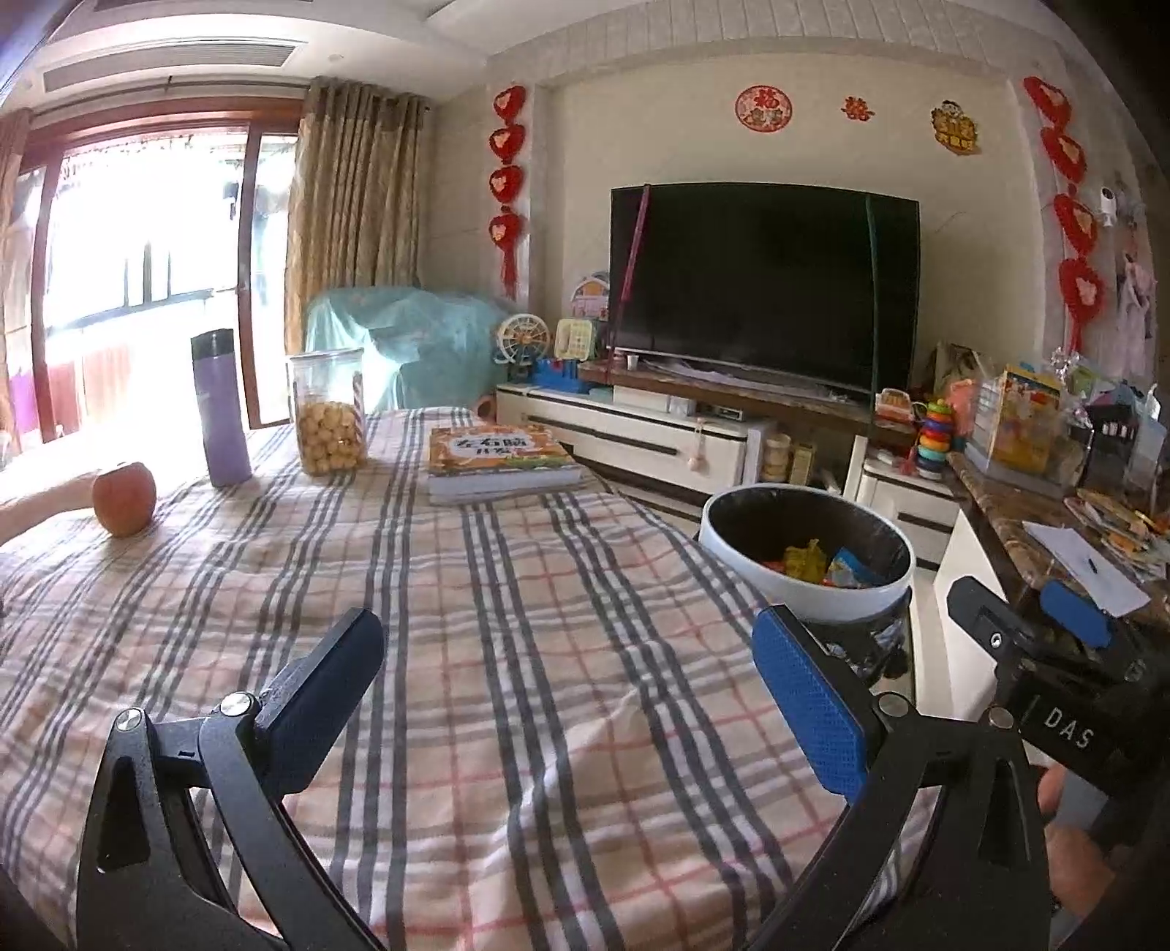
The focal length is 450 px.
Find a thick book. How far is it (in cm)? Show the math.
Position in the image: (489, 460)
Opposite edges: (428, 466), (569, 455)
Apparent span = √((569 − 428)² + (466 − 455)²) = 141 px
True span ≈ 15.7 cm
Distance from the camera = focal length × true span ÷ apparent span = 450 × 15.7 ÷ 141 = 50.1 cm
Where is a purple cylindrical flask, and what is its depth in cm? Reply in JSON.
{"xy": [213, 351], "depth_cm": 41.0}
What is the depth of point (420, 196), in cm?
244.2
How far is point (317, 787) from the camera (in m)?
0.150
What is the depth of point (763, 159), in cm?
133.5
